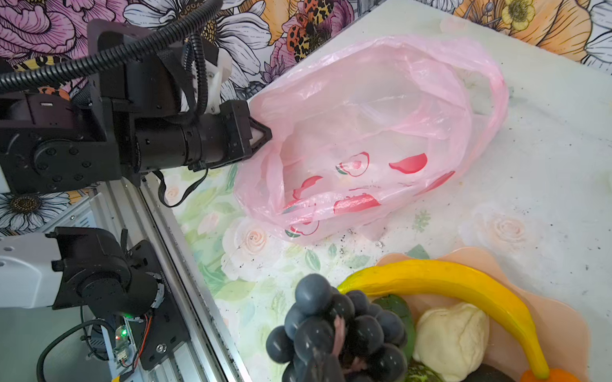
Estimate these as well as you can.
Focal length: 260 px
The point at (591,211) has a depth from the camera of 31.7 centimetres.
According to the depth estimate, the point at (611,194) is 32.1 centimetres from the camera.
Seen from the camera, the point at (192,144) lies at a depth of 31.9 centimetres.
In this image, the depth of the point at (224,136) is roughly 35.1 centimetres.
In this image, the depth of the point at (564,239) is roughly 30.8 centimetres.
